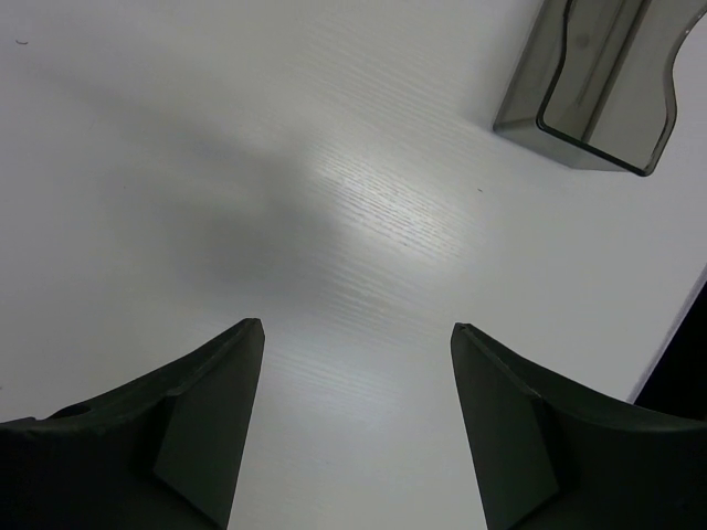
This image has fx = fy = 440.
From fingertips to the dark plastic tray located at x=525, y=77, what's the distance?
Roughly 0.217 m.

